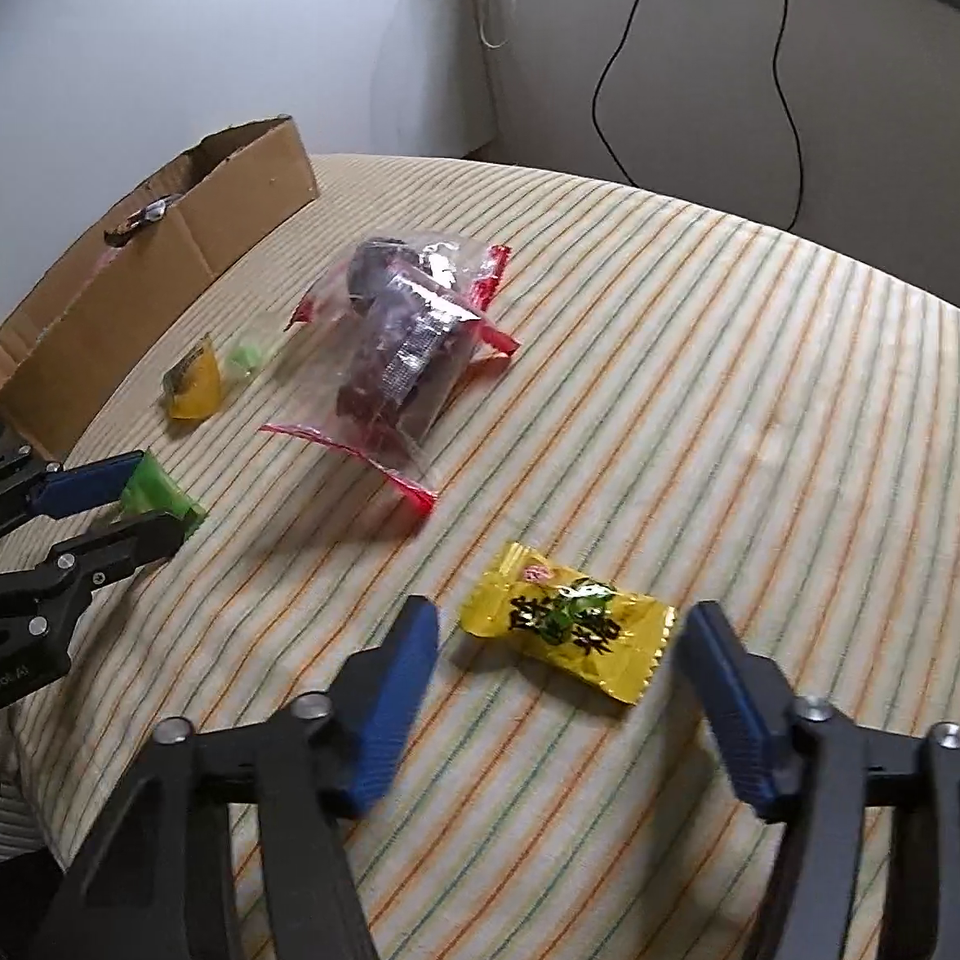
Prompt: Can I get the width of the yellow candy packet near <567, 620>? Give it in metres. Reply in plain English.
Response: The yellow candy packet near <567, 620> measures 0.023m across.

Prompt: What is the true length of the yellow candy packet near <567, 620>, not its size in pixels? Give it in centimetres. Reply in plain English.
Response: Measured along its longest side, the yellow candy packet near <567, 620> is about 4.8cm.

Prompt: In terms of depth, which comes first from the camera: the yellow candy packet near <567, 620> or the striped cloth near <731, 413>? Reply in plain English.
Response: Looking at the yellow candy packet near <567, 620> and the striped cloth near <731, 413>, what sits nearer the lens is the yellow candy packet.

